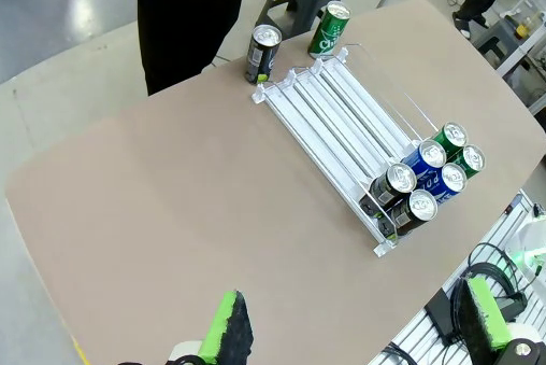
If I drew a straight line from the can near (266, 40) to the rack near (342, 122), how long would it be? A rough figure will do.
~22 cm
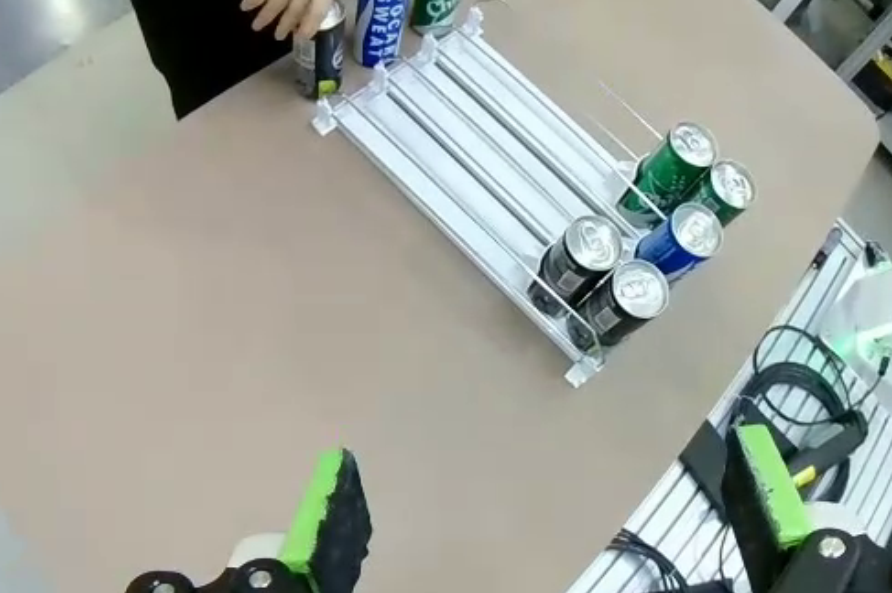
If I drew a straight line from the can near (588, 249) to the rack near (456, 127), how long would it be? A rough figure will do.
~24 cm
